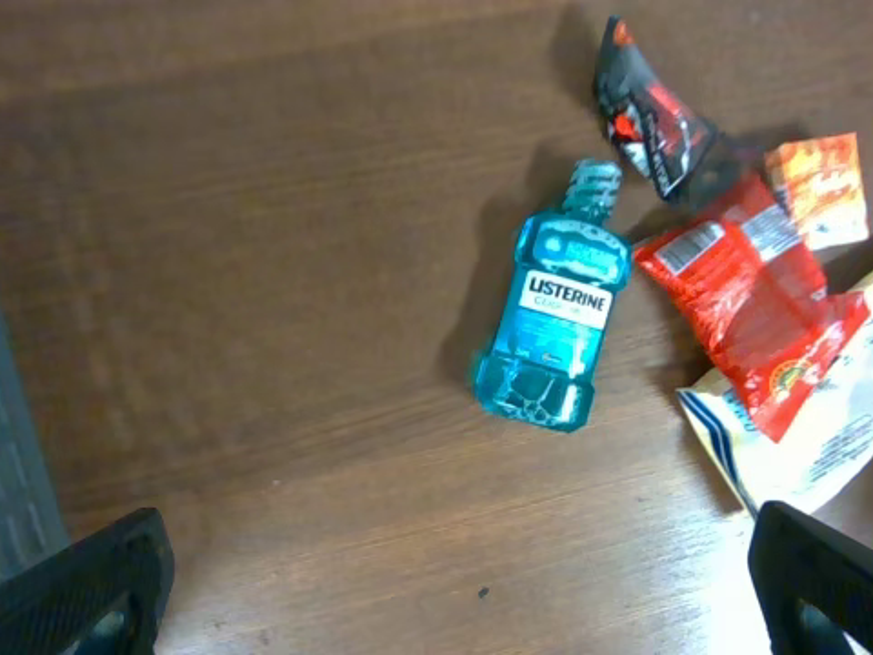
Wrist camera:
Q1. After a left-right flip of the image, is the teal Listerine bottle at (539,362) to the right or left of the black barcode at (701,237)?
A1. right

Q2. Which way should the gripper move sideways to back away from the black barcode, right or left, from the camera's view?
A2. left

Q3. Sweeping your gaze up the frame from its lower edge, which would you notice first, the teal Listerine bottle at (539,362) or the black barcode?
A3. the teal Listerine bottle

